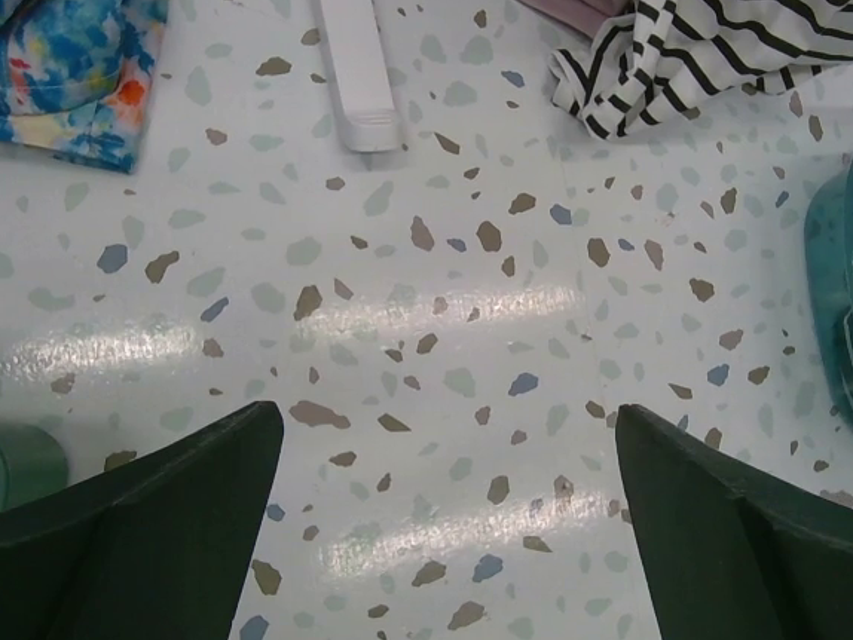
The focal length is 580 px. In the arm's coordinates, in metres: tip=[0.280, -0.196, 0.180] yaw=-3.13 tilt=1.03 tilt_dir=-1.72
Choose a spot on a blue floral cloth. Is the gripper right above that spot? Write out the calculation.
Blue floral cloth: at (78, 42)
Where the gripper would land: (376, 418)
Error right in the image ≈ -0.143 m
Error up in the image ≈ 0.167 m
Image right, in the arm's axes = (cos(yaw), sin(yaw)) = (cos(-3.13), sin(-3.13)) = (-1.000, -0.012)
Image up, in the arm's axes = (-sin(yaw), cos(yaw)) = (0.012, -1.000)
Move = error right × image right + error up × image up = -0.143 × (-1.000, -0.012) + 0.167 × (0.012, -1.000) = (0.145, -0.165) m
New position = tip + move = (0.280, -0.196) + (0.145, -0.165) = (0.425, -0.361) m
Length of the move = √(0.145² + (-0.165)²) = 0.220 m
Lined up (within 0.02 m)? 0.220 ≥ 0.02, so no
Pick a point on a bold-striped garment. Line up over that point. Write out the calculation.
Bold-striped garment: at (709, 27)
Where the gripper would land: (376, 418)
Error right in the image ≈ 0.168 m
Error up in the image ≈ 0.213 m
Image right, in the arm's axes = (cos(yaw), sin(yaw)) = (cos(-3.13), sin(-3.13)) = (-1.000, -0.012)
Image up, in the arm's axes = (-sin(yaw), cos(yaw)) = (0.012, -1.000)
Move = error right × image right + error up × image up = 0.168 × (-1.000, -0.012) + 0.213 × (0.012, -1.000) = (-0.165, -0.215) m
New position = tip + move = (0.280, -0.196) + (-0.165, -0.215) = (0.115, -0.411) m
Length of the move = √((-0.165)² + (-0.215)²) = 0.271 m
Lined up before the move (within 0.02 m)? 0.271 ≥ 0.02, so no
